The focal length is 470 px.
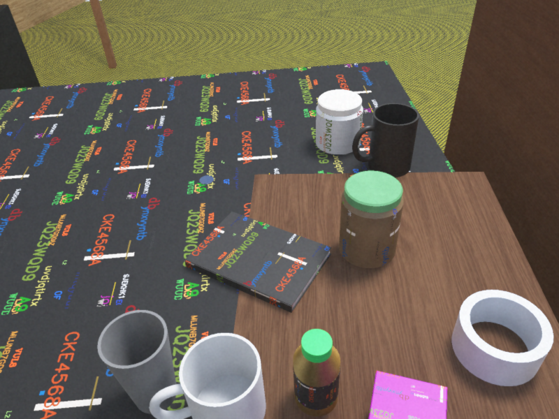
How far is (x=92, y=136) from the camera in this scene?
38.58 inches

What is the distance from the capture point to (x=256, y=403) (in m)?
0.47

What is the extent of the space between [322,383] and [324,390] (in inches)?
0.58

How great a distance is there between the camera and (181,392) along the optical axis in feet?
1.52

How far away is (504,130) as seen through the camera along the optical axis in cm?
105.2

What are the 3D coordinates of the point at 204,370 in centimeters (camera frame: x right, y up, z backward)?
(-8.3, -17.7, -52.1)

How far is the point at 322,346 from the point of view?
45.6 centimetres

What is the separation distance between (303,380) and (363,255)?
225 millimetres

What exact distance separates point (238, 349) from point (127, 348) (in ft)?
0.39

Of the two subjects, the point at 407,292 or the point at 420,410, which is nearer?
the point at 420,410

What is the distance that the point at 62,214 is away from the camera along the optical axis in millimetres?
791

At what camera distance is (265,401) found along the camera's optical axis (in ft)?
1.68

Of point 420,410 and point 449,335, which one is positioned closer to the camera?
point 420,410

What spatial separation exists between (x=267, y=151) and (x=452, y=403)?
55.3cm

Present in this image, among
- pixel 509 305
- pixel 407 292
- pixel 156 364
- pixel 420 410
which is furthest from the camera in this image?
pixel 407 292

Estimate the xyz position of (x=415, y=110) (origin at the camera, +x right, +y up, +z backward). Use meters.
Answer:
(0.228, 0.166, -0.792)

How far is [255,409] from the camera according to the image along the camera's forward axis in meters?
0.48

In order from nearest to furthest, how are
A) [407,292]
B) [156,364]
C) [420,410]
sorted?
[420,410]
[156,364]
[407,292]

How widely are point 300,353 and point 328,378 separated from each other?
0.120 feet

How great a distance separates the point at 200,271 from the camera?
0.67 meters

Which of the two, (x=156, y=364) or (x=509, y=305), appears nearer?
(x=156, y=364)

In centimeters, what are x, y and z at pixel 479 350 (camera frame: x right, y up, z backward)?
(21.7, -15.3, -51.1)

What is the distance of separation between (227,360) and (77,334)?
8.48 inches
